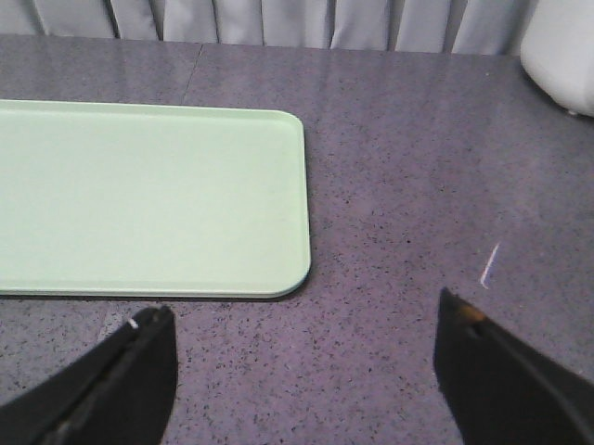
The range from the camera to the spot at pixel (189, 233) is 385 mm.
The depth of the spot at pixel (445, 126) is 537 mm.
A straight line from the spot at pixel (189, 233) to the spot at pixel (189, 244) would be 13 mm long.
